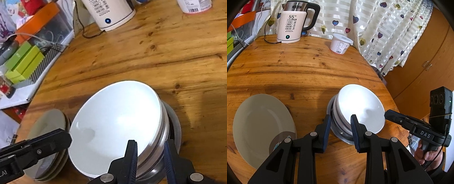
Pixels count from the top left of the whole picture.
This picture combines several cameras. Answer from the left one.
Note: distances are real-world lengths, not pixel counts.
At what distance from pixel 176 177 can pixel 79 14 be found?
0.799 metres

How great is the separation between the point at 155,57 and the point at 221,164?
0.235 m

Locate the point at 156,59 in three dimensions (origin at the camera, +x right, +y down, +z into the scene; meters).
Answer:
(0.082, -0.063, 0.318)

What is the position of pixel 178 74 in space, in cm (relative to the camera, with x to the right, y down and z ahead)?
(10.6, -2.9, 26.2)

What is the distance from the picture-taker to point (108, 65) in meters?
0.403

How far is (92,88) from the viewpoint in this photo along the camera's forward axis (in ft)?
1.233

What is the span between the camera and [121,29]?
1.694 feet

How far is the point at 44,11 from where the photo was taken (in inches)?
28.62

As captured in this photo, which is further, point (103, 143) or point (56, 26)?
point (56, 26)

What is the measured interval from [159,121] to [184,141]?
0.079 m

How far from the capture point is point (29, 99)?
63.5 cm

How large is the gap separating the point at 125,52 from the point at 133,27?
132mm

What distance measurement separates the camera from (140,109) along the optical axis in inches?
6.66

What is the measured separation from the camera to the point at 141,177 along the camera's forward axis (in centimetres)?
13.8

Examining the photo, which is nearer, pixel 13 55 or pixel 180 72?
pixel 180 72

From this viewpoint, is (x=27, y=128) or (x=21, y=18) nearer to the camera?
(x=27, y=128)

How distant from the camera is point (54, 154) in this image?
256 mm

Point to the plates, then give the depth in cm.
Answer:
(49, 126), 32.9 cm
